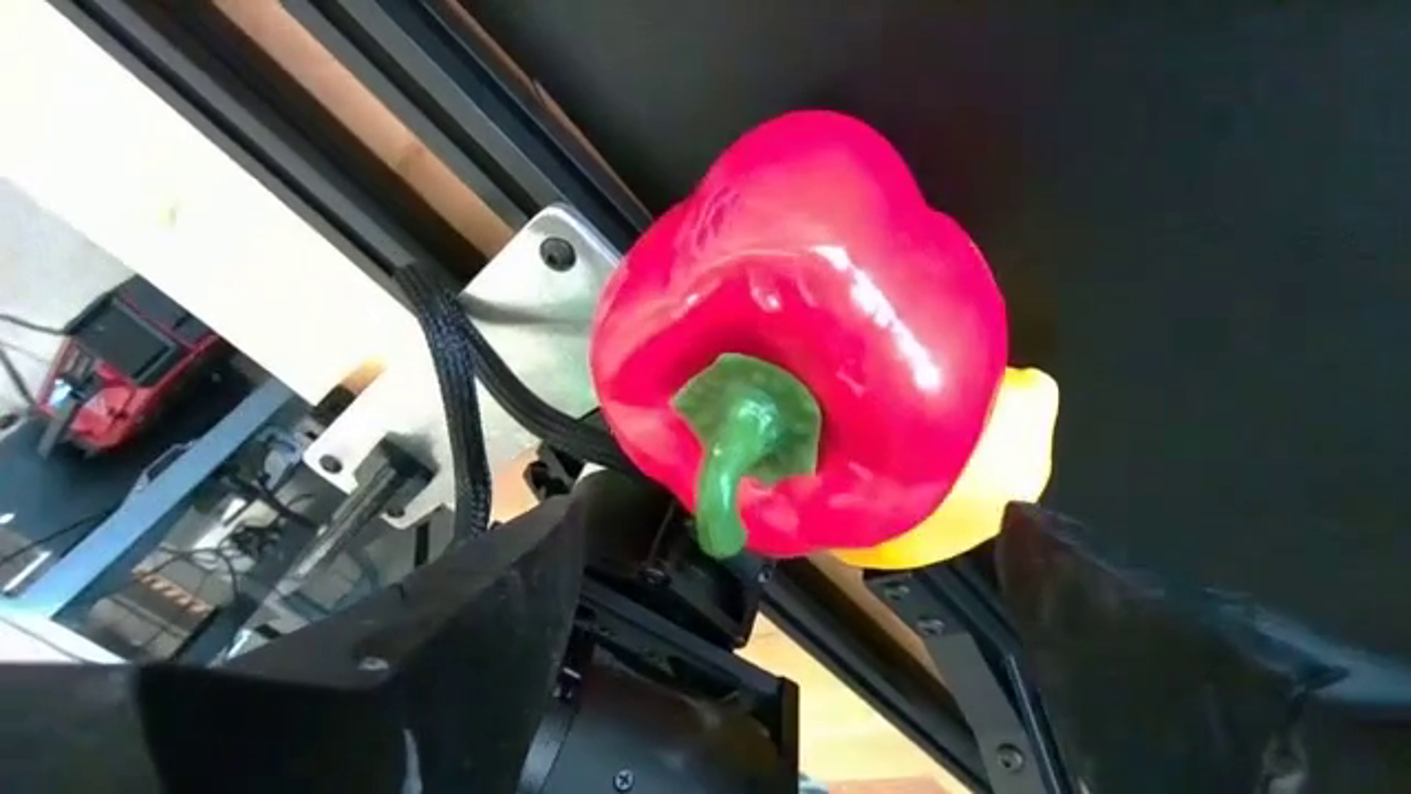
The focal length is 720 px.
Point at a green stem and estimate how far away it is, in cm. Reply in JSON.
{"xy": [739, 451], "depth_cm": 11.5}
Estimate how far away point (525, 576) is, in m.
0.084
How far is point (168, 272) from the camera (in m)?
0.253
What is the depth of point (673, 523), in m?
0.168
